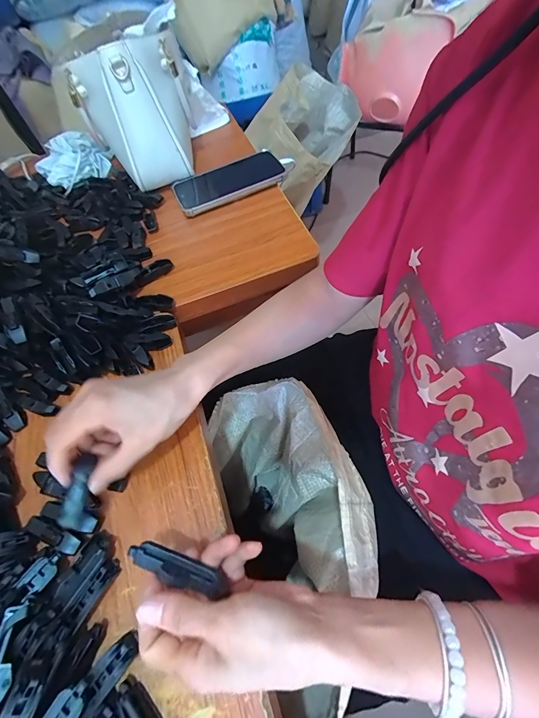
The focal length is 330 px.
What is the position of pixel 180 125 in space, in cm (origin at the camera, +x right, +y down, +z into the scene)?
(-13.4, -35.3, 50.4)

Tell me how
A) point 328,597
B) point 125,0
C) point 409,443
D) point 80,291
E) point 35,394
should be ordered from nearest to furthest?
1. point 328,597
2. point 409,443
3. point 35,394
4. point 80,291
5. point 125,0

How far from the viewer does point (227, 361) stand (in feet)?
0.996

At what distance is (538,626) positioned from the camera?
0.210 metres

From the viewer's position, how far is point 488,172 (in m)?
0.173

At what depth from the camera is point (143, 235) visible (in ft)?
1.556

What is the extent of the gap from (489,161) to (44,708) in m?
0.414

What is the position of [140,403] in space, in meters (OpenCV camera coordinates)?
(-0.098, 0.034, 0.254)

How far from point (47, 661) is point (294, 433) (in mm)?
285

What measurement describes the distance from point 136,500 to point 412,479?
24.6 centimetres

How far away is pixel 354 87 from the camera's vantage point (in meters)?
1.001

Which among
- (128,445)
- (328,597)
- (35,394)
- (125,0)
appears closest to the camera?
(328,597)

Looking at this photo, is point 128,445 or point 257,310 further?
point 257,310

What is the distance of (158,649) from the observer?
0.204m

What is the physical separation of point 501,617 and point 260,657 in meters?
0.162

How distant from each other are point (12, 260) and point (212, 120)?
16.77 inches

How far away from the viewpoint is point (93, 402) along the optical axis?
0.240 m

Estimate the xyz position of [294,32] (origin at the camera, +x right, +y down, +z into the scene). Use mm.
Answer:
(113, -1478, 1512)

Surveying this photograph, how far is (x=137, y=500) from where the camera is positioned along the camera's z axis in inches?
11.85

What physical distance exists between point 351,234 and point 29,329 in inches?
13.76

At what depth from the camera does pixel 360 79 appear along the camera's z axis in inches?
39.10

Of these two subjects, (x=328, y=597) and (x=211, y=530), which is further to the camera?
(x=211, y=530)

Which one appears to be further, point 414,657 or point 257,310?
point 257,310
